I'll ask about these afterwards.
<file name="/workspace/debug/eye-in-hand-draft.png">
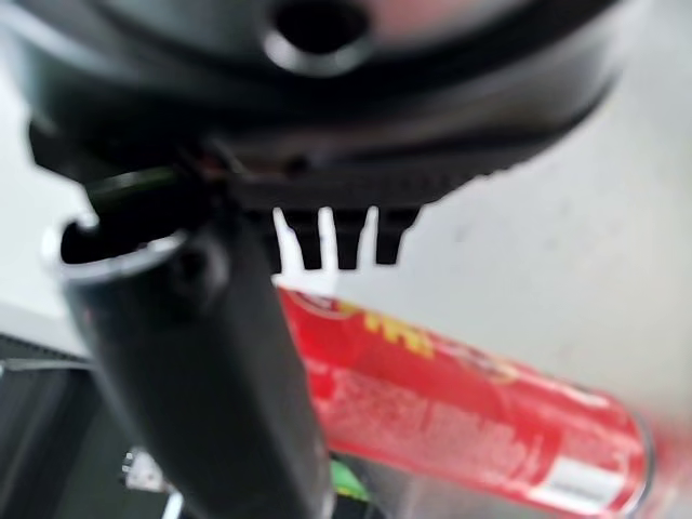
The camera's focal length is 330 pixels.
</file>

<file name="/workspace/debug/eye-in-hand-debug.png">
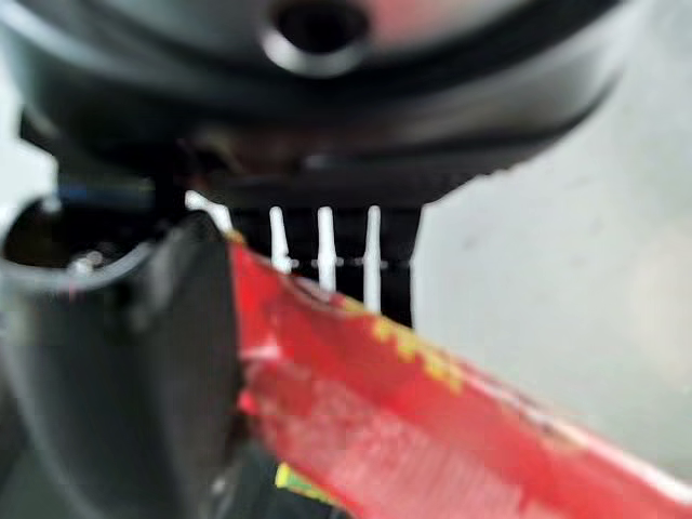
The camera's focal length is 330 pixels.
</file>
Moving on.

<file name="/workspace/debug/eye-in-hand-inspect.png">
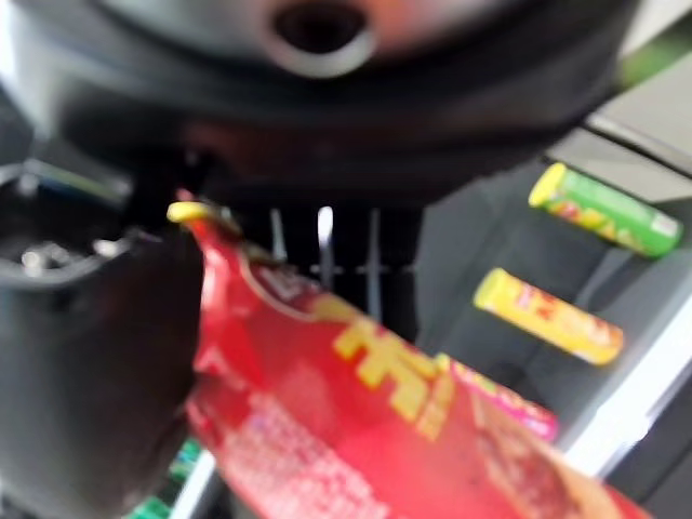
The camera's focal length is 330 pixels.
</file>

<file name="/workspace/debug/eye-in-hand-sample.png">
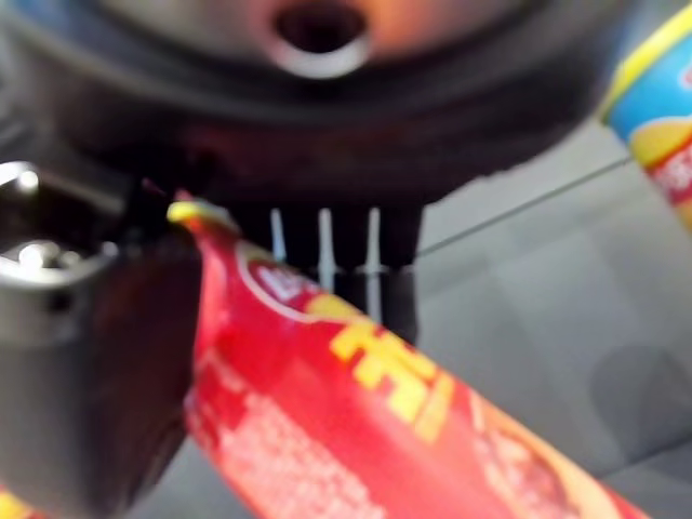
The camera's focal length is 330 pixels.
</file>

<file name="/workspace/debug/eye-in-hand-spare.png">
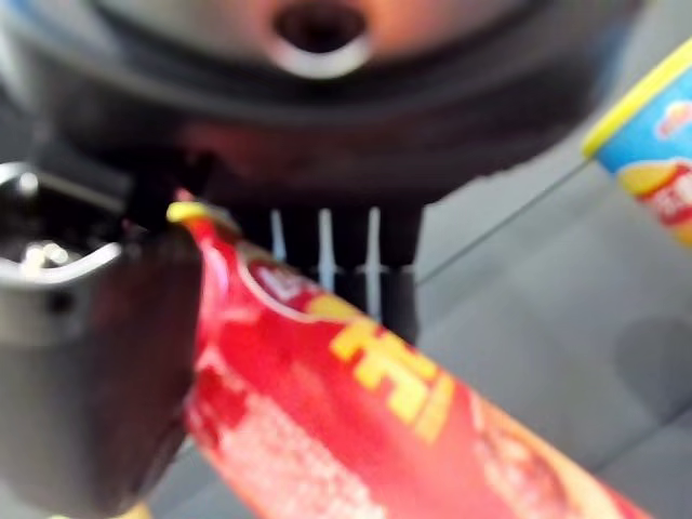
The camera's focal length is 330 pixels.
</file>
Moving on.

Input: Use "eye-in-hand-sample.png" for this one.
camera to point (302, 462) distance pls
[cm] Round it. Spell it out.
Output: seven centimetres
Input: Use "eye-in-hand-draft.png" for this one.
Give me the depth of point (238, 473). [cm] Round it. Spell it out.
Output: seven centimetres
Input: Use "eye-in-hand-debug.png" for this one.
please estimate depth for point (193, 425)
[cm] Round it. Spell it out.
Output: six centimetres
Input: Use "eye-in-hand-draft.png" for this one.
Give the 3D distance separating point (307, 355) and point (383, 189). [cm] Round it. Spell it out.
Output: six centimetres
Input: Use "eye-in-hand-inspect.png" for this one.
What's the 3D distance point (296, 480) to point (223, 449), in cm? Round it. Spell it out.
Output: two centimetres
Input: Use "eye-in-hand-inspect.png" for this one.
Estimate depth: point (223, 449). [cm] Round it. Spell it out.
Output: seven centimetres
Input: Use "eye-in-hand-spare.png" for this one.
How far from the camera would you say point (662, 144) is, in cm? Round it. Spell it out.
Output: fourteen centimetres
